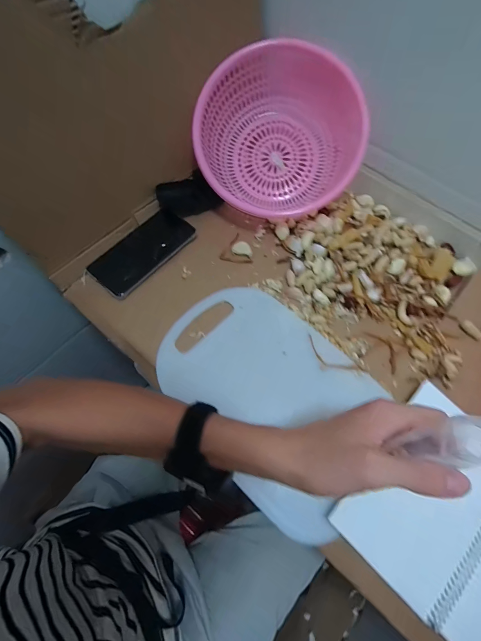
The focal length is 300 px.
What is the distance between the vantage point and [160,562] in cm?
47.0

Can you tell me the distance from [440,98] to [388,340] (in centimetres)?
49.7

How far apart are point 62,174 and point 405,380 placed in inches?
26.82

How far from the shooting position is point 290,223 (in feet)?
1.640

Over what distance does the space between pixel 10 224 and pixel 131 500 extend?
0.476 metres

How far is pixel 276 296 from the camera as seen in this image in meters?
0.452

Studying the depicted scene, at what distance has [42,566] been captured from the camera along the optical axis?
299mm

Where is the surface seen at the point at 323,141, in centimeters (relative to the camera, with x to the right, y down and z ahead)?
(14.4, -30.9, 51.6)

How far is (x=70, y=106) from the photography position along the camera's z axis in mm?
544

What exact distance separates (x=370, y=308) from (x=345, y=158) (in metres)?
0.241

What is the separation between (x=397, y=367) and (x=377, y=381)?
37 millimetres

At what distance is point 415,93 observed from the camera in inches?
22.55

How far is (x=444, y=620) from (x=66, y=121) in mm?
878

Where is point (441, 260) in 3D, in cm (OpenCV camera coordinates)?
(31.8, -9.5, 47.4)

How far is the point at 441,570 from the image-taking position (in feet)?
1.070

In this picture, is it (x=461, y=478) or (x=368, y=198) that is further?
(x=368, y=198)

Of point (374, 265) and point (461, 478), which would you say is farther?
point (374, 265)

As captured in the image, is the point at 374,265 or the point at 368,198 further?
the point at 368,198

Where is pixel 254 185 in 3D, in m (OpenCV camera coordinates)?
(0.024, -0.239, 0.528)

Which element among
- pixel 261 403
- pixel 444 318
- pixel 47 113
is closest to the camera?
pixel 261 403

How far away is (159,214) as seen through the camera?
1.597 feet

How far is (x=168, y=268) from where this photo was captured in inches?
17.99

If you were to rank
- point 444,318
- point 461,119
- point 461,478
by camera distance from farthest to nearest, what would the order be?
point 461,119
point 444,318
point 461,478
